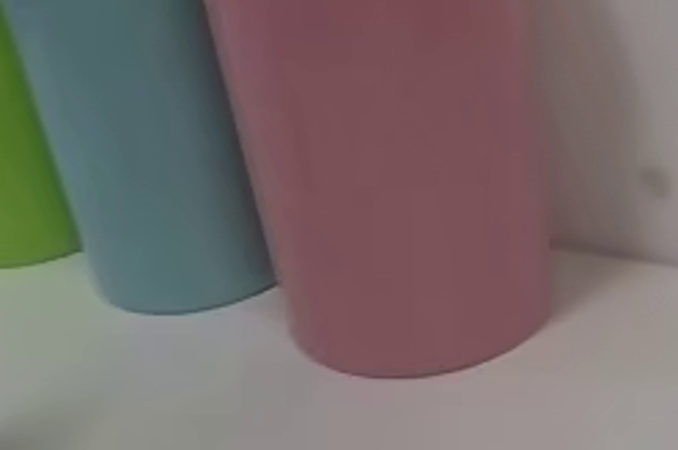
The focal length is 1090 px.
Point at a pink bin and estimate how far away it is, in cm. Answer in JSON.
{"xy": [382, 86], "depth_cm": 47.4}
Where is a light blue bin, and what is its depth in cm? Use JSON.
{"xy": [116, 50], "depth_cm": 57.2}
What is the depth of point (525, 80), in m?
0.521
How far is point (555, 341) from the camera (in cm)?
54.7
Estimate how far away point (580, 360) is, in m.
0.528
